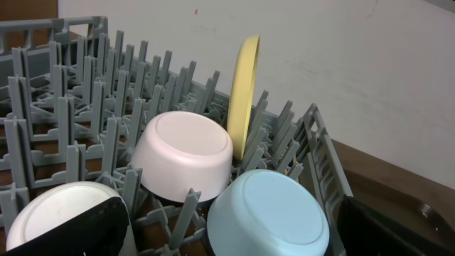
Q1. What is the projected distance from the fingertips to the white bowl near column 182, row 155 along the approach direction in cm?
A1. Approx. 11.8 cm.

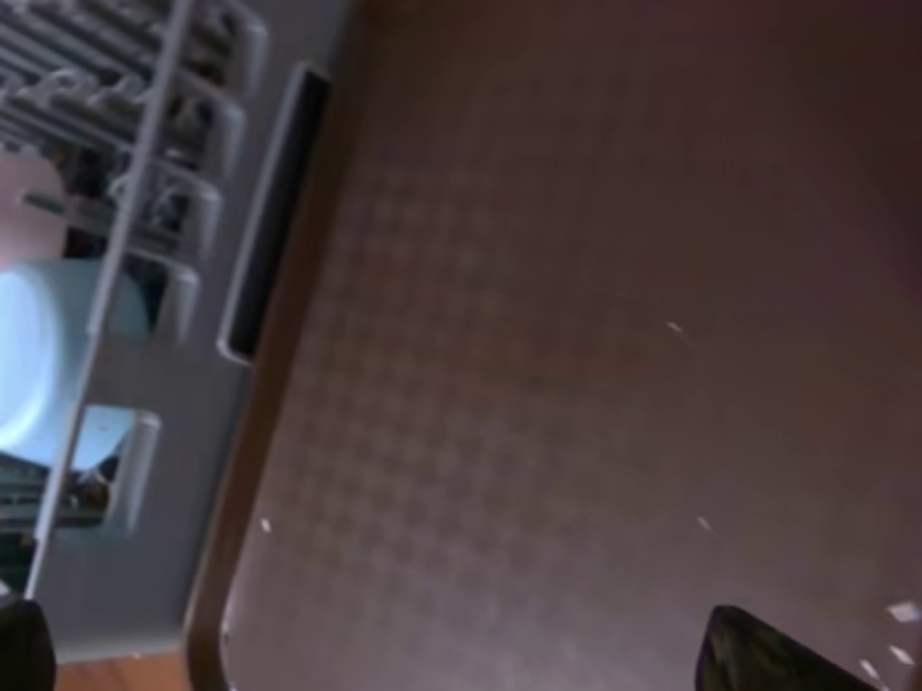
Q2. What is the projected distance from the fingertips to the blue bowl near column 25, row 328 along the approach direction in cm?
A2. Approx. 26.1 cm.

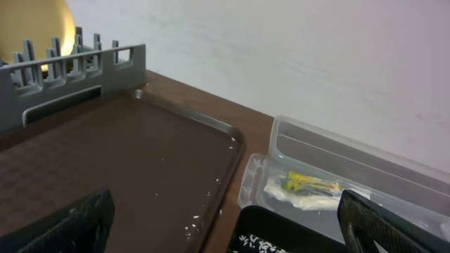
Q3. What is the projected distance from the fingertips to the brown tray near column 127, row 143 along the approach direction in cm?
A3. Approx. 25.1 cm.

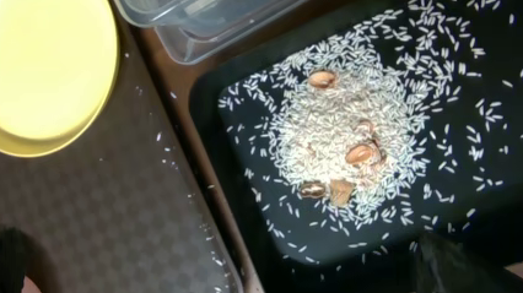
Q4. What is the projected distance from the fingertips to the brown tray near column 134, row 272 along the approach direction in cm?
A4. Approx. 18.5 cm.

